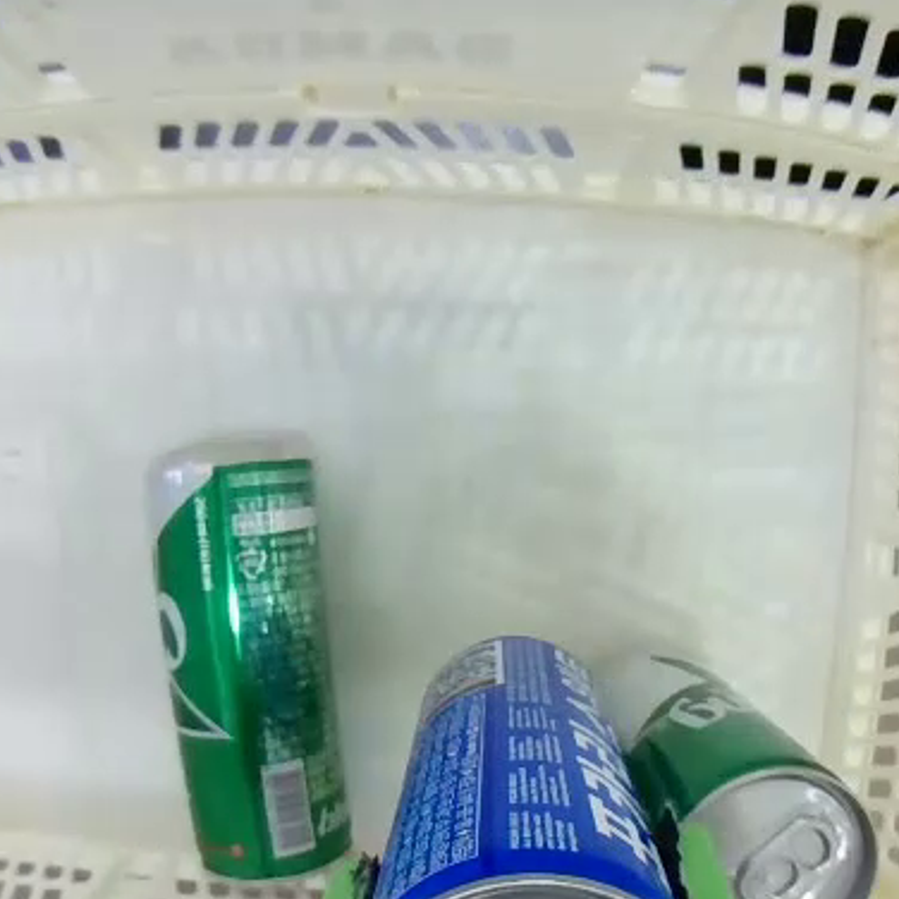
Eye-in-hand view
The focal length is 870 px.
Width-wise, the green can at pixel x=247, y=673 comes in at 4.8 centimeters.
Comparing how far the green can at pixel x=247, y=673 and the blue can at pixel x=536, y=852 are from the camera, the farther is the green can.
